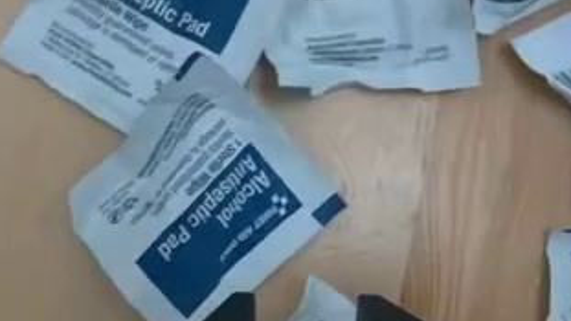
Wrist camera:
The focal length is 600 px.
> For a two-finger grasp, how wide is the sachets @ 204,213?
5.1 centimeters.
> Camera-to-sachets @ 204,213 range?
13.1 centimeters.
